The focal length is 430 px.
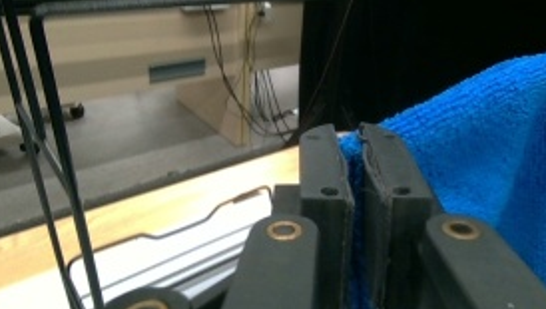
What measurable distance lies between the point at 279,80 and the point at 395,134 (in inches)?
76.57

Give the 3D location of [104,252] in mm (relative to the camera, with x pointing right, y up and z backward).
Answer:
(-156, -90, -415)

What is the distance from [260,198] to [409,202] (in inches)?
16.95

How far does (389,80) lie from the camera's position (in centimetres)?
159.3

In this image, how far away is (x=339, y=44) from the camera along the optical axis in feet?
4.653

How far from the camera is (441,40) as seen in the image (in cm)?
136.7

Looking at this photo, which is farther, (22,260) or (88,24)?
(88,24)

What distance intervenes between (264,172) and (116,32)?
99.4cm

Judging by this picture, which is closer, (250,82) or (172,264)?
(172,264)

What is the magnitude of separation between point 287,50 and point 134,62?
59.9 centimetres

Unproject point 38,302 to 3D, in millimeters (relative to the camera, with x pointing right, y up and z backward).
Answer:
(-188, -118, -363)

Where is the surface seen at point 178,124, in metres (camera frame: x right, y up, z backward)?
(-0.421, 0.136, -1.964)

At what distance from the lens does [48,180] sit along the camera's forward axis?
1519mm

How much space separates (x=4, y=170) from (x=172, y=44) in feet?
2.398

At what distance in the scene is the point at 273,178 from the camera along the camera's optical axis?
0.555 metres

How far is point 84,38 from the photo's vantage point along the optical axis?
4.275 ft

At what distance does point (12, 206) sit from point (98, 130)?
53.7 centimetres

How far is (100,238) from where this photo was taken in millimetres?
451

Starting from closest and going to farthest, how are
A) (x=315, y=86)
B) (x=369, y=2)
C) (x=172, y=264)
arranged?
(x=172, y=264)
(x=369, y=2)
(x=315, y=86)

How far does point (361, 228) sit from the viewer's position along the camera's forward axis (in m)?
0.089

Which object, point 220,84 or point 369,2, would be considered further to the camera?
point 220,84

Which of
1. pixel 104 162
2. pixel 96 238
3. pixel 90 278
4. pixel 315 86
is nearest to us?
pixel 90 278

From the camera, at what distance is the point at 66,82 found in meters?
1.329
